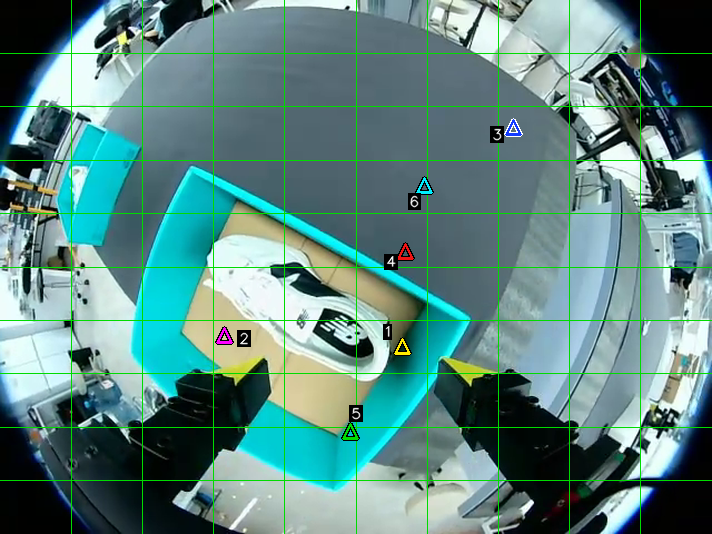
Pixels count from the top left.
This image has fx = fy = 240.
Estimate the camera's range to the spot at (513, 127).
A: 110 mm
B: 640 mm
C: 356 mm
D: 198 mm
C
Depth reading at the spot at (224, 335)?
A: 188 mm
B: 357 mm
B
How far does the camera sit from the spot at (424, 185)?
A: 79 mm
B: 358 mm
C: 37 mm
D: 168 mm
B
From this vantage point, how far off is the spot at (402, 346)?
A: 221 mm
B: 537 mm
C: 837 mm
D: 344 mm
D
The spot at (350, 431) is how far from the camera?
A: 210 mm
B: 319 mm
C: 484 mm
B
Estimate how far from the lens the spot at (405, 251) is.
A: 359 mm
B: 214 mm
A
